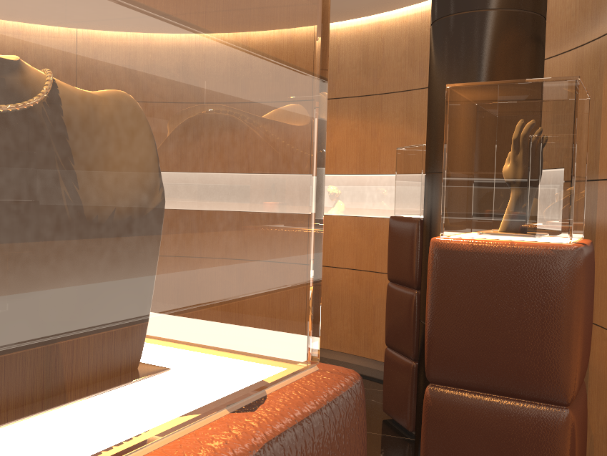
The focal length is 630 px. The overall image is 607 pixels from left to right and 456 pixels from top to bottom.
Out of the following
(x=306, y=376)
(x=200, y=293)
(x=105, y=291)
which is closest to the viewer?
(x=105, y=291)

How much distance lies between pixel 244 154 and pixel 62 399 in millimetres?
160

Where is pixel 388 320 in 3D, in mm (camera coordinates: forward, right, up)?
(4677, 623, -676)

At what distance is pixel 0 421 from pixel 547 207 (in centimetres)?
194

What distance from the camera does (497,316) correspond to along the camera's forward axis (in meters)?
1.99

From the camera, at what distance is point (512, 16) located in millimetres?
3267

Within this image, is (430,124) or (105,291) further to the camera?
(430,124)

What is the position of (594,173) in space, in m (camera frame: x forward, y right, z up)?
(3.77, 1.71, 0.32)

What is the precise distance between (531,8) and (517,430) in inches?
88.8

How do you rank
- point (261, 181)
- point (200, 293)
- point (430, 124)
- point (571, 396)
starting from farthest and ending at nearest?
point (430, 124) > point (571, 396) > point (261, 181) > point (200, 293)

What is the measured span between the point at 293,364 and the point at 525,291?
169 centimetres

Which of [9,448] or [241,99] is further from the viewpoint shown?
[241,99]

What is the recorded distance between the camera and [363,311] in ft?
20.0

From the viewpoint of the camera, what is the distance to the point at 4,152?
0.21 metres

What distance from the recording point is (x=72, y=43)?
0.24 m

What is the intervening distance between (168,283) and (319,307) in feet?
0.53

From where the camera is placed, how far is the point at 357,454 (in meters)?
0.41

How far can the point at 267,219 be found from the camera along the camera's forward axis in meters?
0.37

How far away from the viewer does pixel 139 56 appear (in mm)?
269

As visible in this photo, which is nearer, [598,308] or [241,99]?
[241,99]

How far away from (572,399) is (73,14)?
199cm

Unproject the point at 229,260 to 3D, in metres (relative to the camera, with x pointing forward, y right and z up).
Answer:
(0.34, -0.04, -0.02)

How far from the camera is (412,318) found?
4340mm
